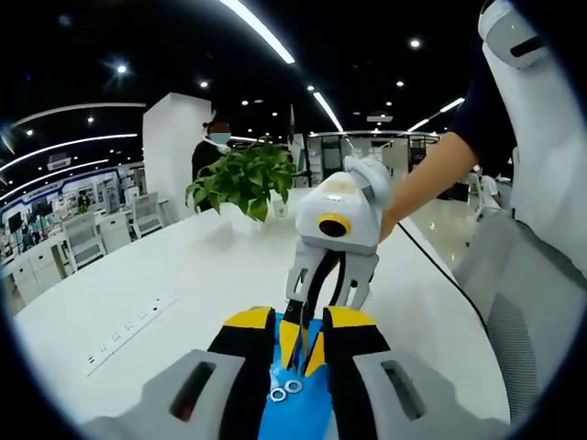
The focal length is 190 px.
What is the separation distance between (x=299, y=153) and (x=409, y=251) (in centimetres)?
171.8

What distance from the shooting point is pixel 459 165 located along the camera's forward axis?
20.7 cm

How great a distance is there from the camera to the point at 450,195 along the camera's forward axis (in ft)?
13.374

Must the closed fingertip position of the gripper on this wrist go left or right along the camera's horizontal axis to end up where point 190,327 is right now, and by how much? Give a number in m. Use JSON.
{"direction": "left", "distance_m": 0.185}

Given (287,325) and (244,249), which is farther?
(244,249)

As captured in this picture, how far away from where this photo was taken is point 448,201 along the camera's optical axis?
427.9 centimetres

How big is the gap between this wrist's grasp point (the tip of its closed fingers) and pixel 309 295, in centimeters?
6.0

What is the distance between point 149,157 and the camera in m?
2.618

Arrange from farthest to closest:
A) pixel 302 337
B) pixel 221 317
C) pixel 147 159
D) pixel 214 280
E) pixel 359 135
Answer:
pixel 359 135 → pixel 147 159 → pixel 214 280 → pixel 221 317 → pixel 302 337

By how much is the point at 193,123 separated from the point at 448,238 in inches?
183.19

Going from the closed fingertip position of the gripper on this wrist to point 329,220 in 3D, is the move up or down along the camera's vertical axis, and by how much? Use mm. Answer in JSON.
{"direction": "up", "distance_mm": 59}

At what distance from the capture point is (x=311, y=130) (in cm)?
542.1

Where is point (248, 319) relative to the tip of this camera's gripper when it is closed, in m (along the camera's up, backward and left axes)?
(0.007, 0.026, 0.029)

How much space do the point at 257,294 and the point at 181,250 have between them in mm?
395

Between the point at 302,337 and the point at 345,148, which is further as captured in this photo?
the point at 345,148

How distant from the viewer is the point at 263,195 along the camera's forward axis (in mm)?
608

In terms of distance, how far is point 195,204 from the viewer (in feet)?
1.747

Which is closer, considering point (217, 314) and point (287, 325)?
point (287, 325)

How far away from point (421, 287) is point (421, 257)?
0.134m

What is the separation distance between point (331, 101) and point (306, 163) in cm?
339.0

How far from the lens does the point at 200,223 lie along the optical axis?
0.909 metres

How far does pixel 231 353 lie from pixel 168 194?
3.320m

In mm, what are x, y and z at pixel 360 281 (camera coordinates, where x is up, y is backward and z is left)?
(-56, -163, -58)

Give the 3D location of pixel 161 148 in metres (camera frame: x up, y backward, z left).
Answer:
(1.193, -2.477, 2.256)

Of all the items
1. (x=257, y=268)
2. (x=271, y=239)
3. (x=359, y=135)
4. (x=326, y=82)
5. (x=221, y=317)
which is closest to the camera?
(x=221, y=317)

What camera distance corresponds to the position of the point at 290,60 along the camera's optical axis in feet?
6.603

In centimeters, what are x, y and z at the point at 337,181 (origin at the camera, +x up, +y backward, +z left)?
(3.3, -15.6, -3.3)
